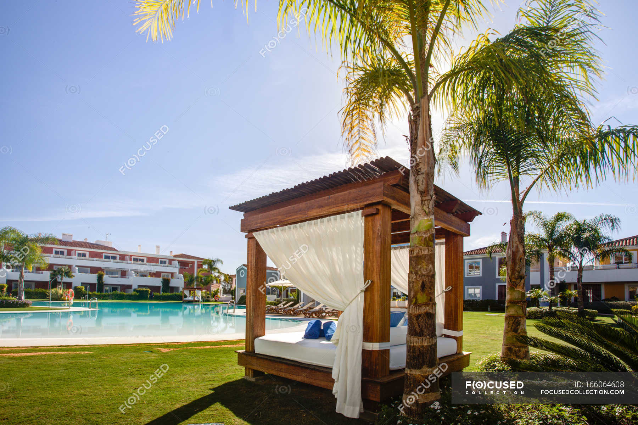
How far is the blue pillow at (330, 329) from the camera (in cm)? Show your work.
Edges: (329, 320), (329, 340)
Actual size ≈ 35.5 cm
Size in pixels = 340 - 320 = 20 px
Focal length ≈ 360 px
Depth = focal length * actual size / size in pixels = 360 * 35.5 / 20 = 639.0 cm
